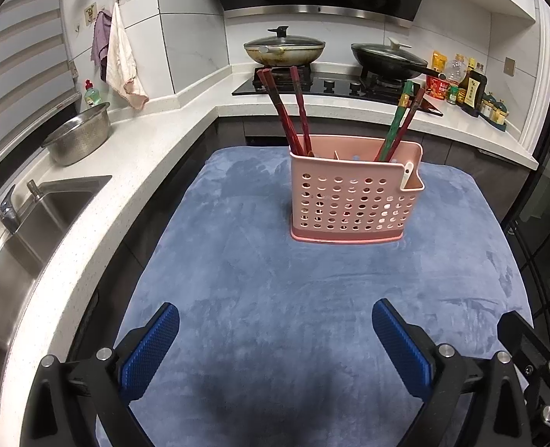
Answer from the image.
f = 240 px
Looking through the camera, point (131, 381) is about 5.5 cm away.
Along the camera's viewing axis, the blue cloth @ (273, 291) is 30.8 cm out.
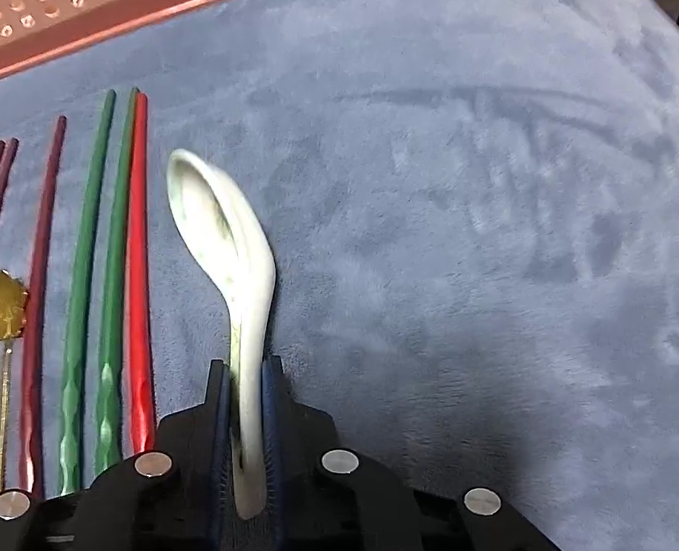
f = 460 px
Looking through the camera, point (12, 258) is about 16.0 cm away.
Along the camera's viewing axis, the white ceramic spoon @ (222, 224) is 15.0 cm out.
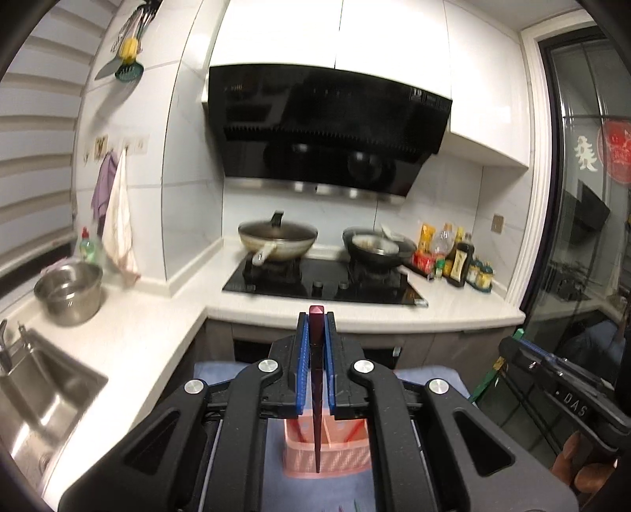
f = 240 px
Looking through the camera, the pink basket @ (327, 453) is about 25.8 cm away.
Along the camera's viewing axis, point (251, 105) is 71.6 cm out.
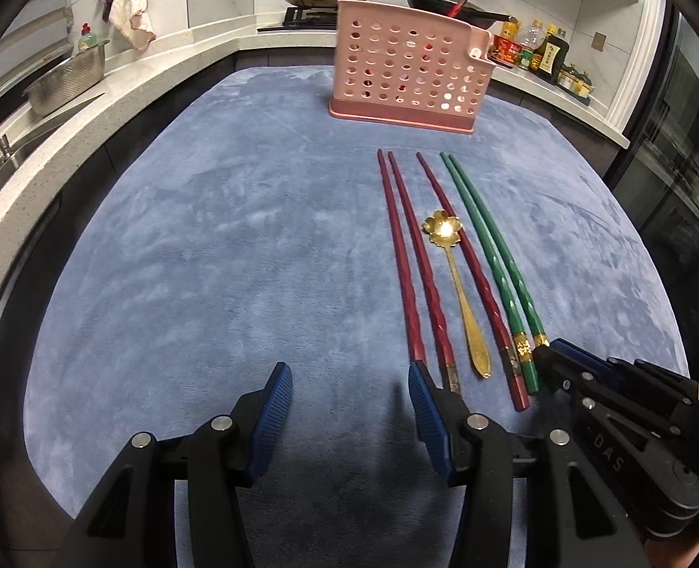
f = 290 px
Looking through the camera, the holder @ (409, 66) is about 24.0 cm away.
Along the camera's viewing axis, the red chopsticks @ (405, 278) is 17.5 cm out.
